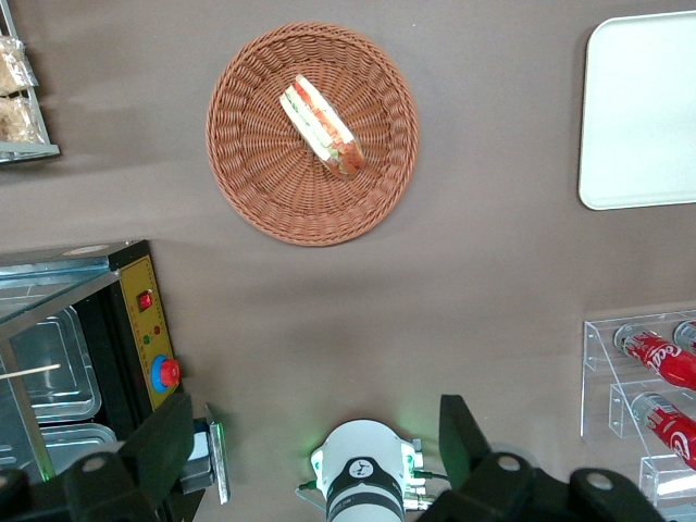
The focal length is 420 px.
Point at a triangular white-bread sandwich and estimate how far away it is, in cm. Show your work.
Location: (310, 113)
Edge pixels: (290, 86), (356, 173)
Size in the image = √((356 − 290)² + (173 − 86)²) = 109 px
Actual size ≈ 14.5 cm
Depth = focal length × actual size ÷ size in the image = 420 × 14.5 ÷ 109 = 55.9 cm
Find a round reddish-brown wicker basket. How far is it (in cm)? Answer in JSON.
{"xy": [269, 174], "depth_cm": 63.1}
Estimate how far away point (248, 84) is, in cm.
58.8
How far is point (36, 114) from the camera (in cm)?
60.2
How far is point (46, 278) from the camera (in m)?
0.55
